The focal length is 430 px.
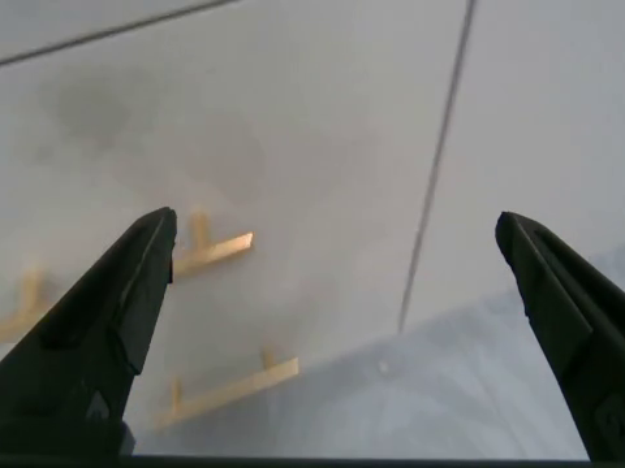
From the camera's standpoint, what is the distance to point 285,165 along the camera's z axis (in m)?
0.261

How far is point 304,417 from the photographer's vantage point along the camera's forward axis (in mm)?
620

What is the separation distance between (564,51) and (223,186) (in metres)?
0.245

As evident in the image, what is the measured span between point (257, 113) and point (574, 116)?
277mm

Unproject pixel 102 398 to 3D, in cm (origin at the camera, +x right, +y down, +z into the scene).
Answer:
(-3.9, 3.1, 7.9)

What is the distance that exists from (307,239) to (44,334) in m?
0.256

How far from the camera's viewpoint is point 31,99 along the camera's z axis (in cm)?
17.5

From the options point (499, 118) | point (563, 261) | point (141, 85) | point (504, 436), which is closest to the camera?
point (563, 261)

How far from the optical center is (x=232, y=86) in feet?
0.680

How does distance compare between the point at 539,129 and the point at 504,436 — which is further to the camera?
the point at 504,436

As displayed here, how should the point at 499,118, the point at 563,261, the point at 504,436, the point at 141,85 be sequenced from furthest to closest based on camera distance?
the point at 504,436, the point at 499,118, the point at 141,85, the point at 563,261

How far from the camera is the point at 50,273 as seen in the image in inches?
9.79

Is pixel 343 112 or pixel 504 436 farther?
pixel 504 436

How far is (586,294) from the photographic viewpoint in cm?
9.1

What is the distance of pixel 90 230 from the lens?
0.237 metres

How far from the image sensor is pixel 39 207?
0.213m

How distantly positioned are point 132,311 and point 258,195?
0.597 feet

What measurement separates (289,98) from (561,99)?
0.230m

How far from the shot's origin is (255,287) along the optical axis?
0.353 meters

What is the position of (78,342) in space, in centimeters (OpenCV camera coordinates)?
(-4.4, 2.0, 7.9)

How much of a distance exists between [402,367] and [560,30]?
1.640ft

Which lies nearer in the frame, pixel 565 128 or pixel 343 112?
pixel 343 112

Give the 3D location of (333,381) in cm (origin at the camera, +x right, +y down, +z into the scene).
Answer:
(3.2, 22.2, 64.3)
